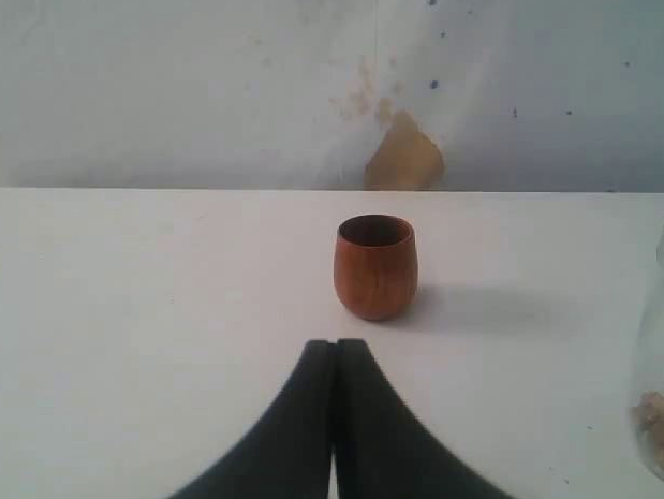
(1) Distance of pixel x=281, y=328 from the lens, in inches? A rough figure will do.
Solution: Around 18 inches.
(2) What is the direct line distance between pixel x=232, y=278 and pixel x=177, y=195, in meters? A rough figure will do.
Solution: 0.29 meters
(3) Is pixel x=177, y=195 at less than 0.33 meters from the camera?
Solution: Nope.
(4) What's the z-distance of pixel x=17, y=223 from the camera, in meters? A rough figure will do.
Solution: Roughly 0.69 meters.
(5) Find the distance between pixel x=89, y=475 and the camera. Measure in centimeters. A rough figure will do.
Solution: 32 centimeters, roughly.
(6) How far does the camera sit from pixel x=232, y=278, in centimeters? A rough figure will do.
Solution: The camera is 54 centimeters from pixel x=232, y=278.
